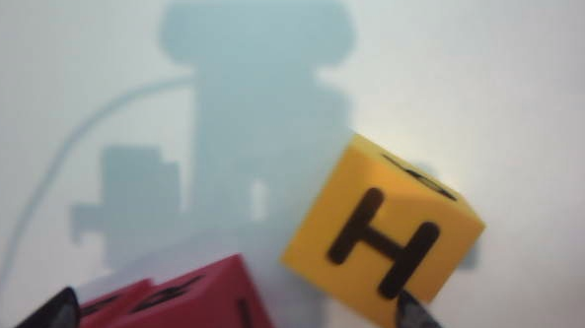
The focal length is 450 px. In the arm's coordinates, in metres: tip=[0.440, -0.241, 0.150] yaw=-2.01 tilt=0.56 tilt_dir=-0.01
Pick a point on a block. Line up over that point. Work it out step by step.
Block: at (384, 229)
Spot straight below the gripper: (294, 238)
Gap right in the image ≈ 0.030 m
Gap up in the image ≈ 0.005 m
Image right, in the arm's axes = (cos(yaw), sin(yaw)) = (cos(-2.01), sin(-2.01)) = (-0.425, -0.905)
Image up, in the arm's axes = (-sin(yaw), cos(yaw)) = (0.905, -0.425)
Move = gap right · image right + gap up · image up = 0.030 · (-0.425, -0.905) + 0.005 · (0.905, -0.425) = (-0.008, -0.029) m
Goal = tip + move = (0.440, -0.241) + (-0.008, -0.029) = (0.432, -0.270) m
Distance to move = √((-0.008)² + (-0.029)²) = 0.030 m
Lined up before the move (within 0.02 m)? 0.030 ≥ 0.02, so no
